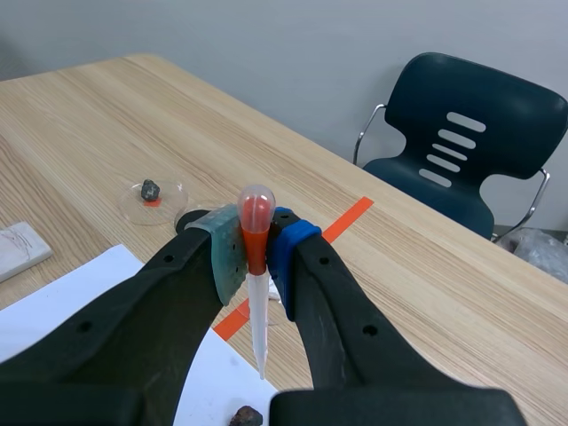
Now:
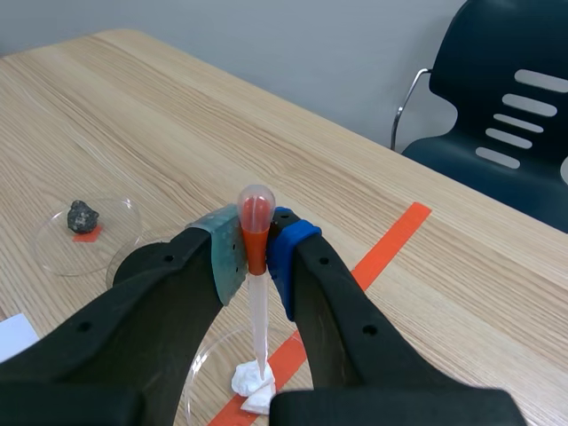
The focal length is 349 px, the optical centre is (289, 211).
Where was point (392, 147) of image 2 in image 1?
[354, 163]
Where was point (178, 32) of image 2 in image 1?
[185, 56]
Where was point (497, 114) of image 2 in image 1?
[434, 144]
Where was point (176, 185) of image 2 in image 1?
[207, 176]
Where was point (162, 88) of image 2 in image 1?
[187, 106]
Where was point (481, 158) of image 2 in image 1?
[423, 177]
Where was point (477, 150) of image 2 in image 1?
[420, 171]
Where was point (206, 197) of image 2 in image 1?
[228, 184]
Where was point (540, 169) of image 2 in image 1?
[465, 188]
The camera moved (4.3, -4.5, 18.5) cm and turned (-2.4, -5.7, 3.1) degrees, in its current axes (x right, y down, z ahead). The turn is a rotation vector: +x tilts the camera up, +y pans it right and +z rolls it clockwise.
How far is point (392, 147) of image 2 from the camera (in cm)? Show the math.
Same point in image 1: (354, 163)
Lens distortion: small
Without the rotation = (354, 163) rotated by (2.4, 5.7, -3.1) degrees = (388, 142)
Shift in y = 142 - 147 = -5 px, too small to triangulate
Depth ≈ 93.0 cm
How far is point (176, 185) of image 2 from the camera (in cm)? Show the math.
Same point in image 1: (207, 176)
Lens distortion: small
Without the rotation = (207, 176) rotated by (2.4, 5.7, -3.1) degrees = (240, 165)
Shift in x = 240 - 176 = 64 px
Pixels from centre = 240 - 289 = -49 px
Depth = (focal length * move right - pixels from centre * move ahead) / shift = (349 * 4.3 - (-49) * 18.5) / 64 = (1500.7 - (-906.5)) / 64 = 2407.2 / 64 = 37.6 cm
